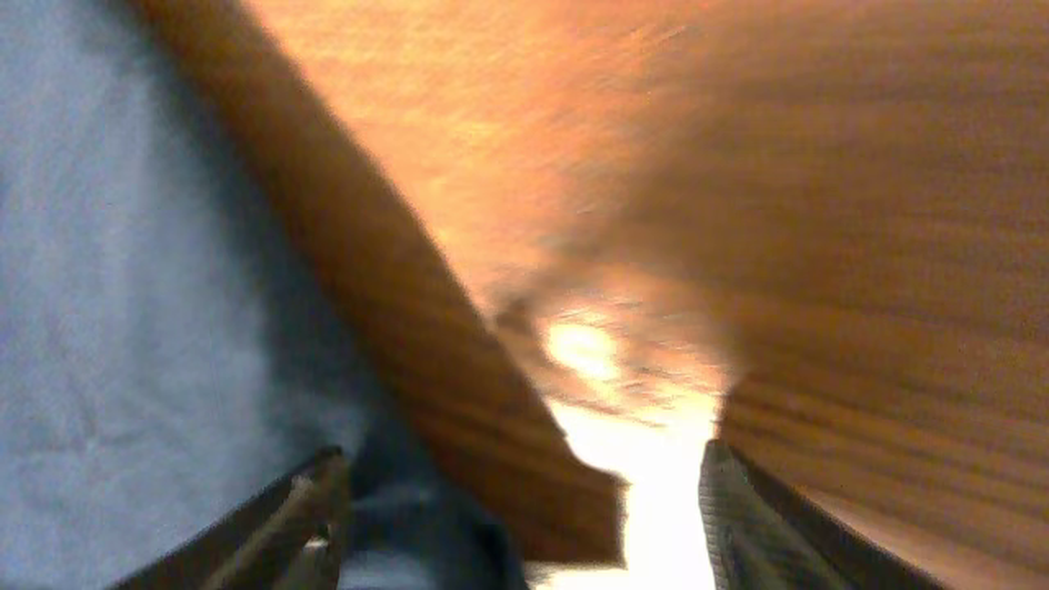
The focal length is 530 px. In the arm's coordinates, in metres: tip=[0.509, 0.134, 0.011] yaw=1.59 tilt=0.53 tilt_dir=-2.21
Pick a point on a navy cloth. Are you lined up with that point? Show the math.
Navy cloth: pixel (187, 377)
Going straight down, the gripper lands at: (558, 447)
Offset right in the image ≈ -0.109 m
Offset up in the image ≈ 0.004 m
Image right, in the arm's axes = (cos(yaw), sin(yaw)) = (cos(1.59), sin(1.59)) = (-0.019, 1.000)
Image up, in the arm's axes = (-sin(yaw), cos(yaw)) = (-1.000, -0.019)
Move = offset right · image right + offset up · image up = -0.109 · (-0.019, 1.000) + 0.004 · (-1.000, -0.019) = (-0.002, -0.109) m
New position = tip + move = (0.509, 0.134) + (-0.002, -0.109) = (0.507, 0.025) m
Distance to move = √((-0.002)² + (-0.109)²) = 0.109 m
Lined up (within 0.02 m)? 0.109 ≥ 0.02, so no
